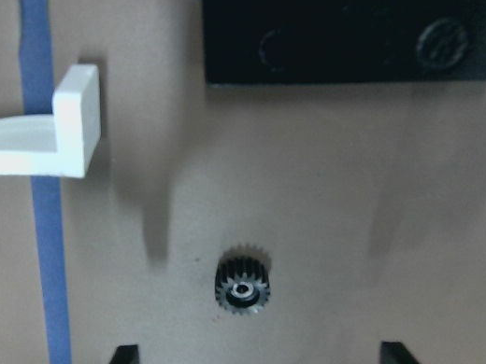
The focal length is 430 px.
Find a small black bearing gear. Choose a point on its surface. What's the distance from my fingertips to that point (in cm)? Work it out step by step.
Where the fingertips would meet: at (257, 356), depth ≈ 16.0 cm
Small black bearing gear: at (241, 278), depth ≈ 18.4 cm
Ahead = object depth − fingertip depth = 18.4 − 16.0 = 2.4 cm
Right of the fingertips ≈ -0.5 cm
Down from the fingertips ≈ -2.4 cm
Distance = √(ahead² + right² + down²) = √(2.4² + (-0.5)² + (-2.4)²) = 3.4 cm
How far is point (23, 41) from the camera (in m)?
0.149
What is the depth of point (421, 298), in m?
0.202
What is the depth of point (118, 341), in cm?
21.4
